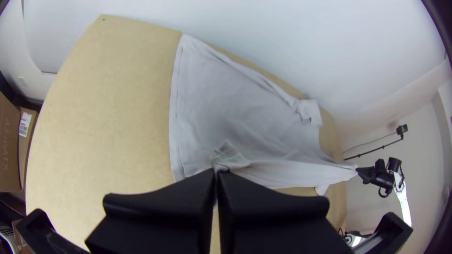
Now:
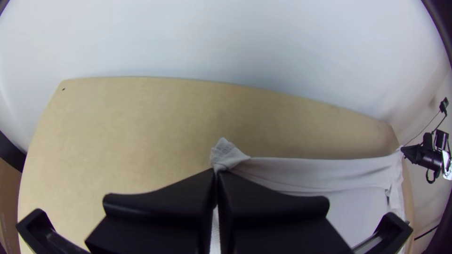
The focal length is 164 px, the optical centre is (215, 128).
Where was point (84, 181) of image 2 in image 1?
[122, 66]
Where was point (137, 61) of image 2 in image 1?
[160, 17]
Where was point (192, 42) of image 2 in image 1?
[194, 16]
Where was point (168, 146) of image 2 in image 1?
[170, 60]
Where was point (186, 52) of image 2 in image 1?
[189, 20]
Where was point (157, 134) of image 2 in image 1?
[166, 54]
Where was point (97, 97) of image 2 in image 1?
[133, 29]
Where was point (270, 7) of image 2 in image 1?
[241, 9]
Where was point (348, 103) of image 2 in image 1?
[288, 81]
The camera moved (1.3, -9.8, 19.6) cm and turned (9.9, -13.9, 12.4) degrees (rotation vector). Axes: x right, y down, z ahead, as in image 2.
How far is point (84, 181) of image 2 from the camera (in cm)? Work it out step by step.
Match in image 1: (122, 66)
Lens distortion: too large to triangulate
Estimated depth ≈ 13.1 cm
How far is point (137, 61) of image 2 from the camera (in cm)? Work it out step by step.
Match in image 1: (160, 17)
Lens distortion: too large to triangulate
Estimated depth ≈ 21.9 cm
